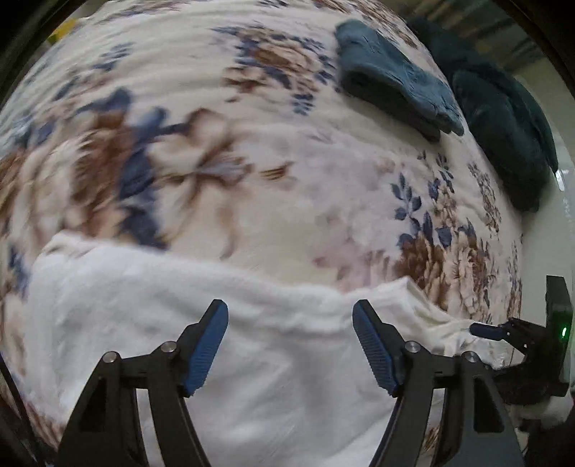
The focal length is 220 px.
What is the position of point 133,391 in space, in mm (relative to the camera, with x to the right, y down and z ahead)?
(-62, 59, 57)

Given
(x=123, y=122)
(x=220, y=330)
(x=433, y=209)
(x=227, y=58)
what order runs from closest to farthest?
1. (x=220, y=330)
2. (x=123, y=122)
3. (x=227, y=58)
4. (x=433, y=209)

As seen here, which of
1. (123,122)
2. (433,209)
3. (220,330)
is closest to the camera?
(220,330)

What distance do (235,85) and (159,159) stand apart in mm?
123

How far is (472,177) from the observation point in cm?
37.9

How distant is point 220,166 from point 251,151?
0.034 metres

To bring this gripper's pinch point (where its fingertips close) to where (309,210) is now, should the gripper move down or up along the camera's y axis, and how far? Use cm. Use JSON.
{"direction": "up", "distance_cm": 6.6}

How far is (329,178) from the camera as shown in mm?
221

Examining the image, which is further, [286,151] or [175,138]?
[286,151]

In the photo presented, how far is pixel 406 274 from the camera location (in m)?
0.244

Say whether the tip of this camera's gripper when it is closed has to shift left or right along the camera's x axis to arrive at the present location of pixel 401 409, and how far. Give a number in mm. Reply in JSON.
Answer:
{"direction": "right", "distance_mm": 34}

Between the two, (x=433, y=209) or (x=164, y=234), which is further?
(x=433, y=209)

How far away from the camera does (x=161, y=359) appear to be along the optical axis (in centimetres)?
6.5

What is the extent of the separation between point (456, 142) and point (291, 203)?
49.3cm

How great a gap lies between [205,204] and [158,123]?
0.104m

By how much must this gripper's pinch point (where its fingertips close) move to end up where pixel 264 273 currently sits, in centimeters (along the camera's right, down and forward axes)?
(-1.9, -1.0, 4.9)

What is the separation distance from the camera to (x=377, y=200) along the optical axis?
24.3 centimetres

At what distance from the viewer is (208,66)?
190 mm

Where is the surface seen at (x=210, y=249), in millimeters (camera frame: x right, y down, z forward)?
(-62, 5, 168)

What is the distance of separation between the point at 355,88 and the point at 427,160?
0.175m

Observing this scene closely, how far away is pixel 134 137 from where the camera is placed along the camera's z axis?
156 mm

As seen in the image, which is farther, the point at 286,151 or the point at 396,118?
the point at 396,118

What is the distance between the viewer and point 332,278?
0.666 ft

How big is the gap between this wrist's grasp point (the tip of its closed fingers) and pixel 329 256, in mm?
88

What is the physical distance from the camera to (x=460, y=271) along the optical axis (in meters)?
0.294

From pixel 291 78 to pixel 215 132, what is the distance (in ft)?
0.447

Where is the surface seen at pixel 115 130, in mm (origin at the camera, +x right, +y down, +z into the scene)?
(-174, -114, 149)
